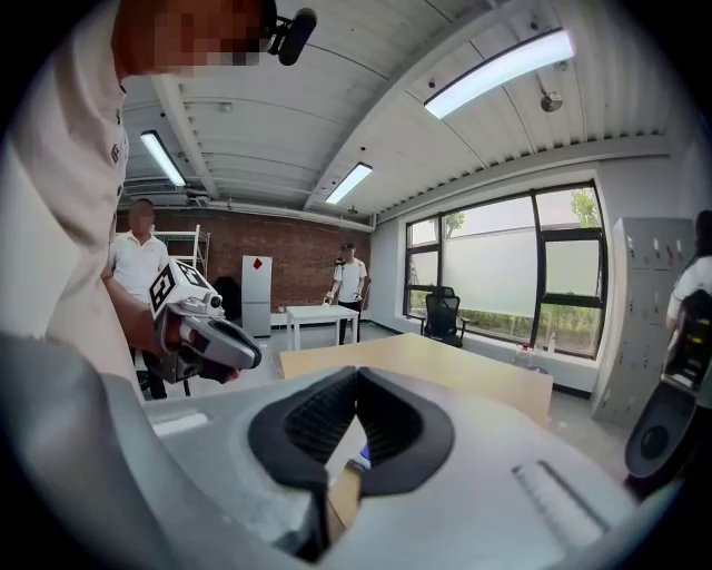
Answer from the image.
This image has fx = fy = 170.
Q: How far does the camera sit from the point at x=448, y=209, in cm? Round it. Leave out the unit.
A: 298
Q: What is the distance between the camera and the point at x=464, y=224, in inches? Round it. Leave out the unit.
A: 111
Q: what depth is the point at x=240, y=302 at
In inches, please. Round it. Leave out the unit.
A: 119
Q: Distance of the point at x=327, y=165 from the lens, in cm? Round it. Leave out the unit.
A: 216
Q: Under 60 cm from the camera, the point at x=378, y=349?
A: Nope
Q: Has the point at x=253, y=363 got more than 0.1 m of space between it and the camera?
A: Yep
